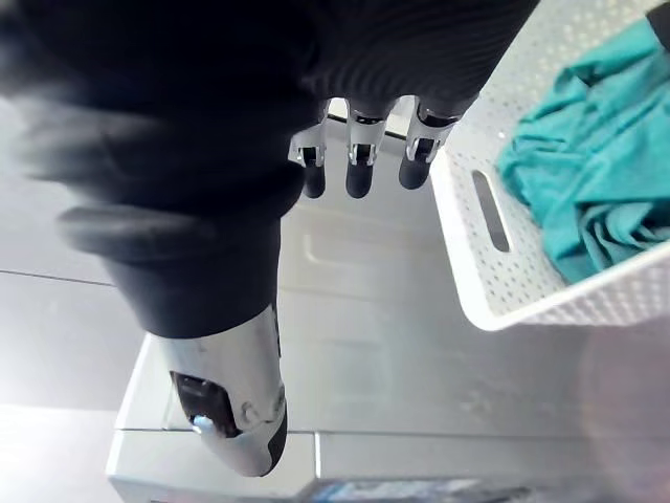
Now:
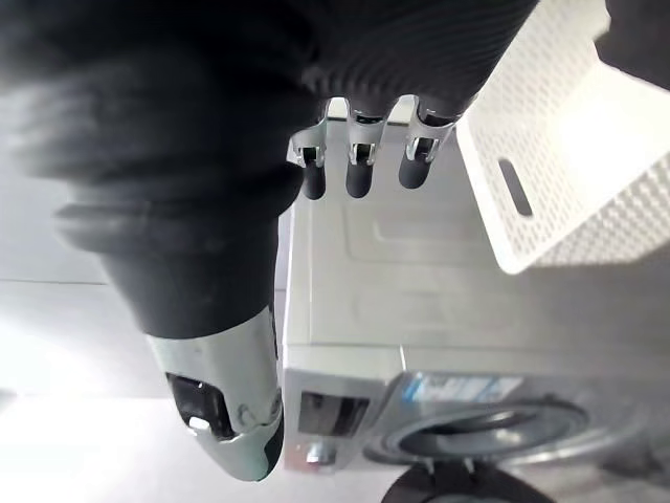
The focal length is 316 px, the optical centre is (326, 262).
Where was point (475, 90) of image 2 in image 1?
on the gripper
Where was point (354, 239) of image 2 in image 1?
hidden
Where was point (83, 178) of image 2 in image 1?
on the gripper
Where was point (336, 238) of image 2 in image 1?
hidden
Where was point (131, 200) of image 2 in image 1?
on the gripper
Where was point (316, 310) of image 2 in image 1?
hidden
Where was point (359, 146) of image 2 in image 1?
on the gripper
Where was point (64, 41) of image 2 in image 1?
on the gripper
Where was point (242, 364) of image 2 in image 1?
on the gripper
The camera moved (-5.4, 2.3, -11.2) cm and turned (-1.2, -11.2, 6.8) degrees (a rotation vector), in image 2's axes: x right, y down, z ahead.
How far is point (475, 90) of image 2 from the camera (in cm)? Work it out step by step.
Match in image 1: it moves with the camera, so can't triangulate
Depth by eye ≈ 8.9 cm
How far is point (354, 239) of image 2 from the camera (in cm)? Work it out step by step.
Match in image 1: hidden, so can't triangulate
Depth by eye ≈ 48.4 cm
